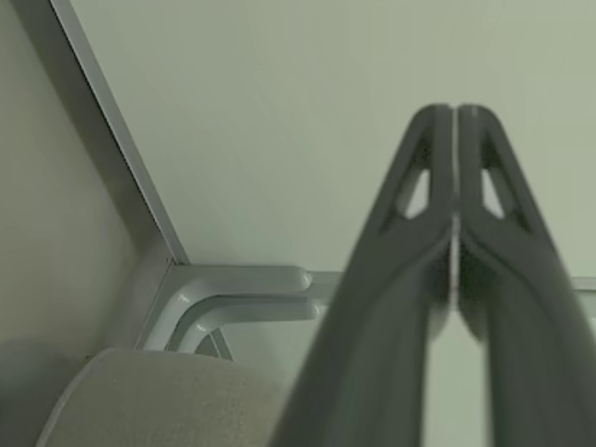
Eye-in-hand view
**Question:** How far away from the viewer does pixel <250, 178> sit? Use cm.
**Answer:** 84.6

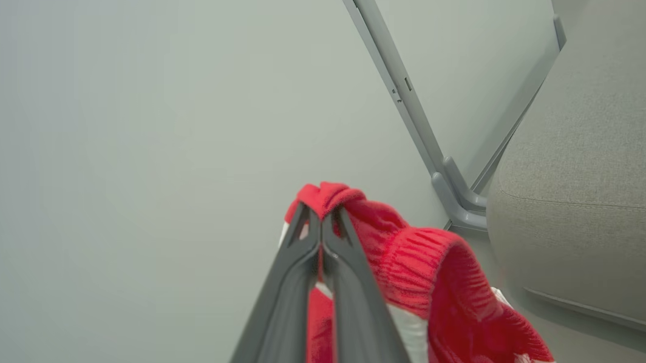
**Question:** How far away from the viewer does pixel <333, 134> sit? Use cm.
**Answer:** 62.8

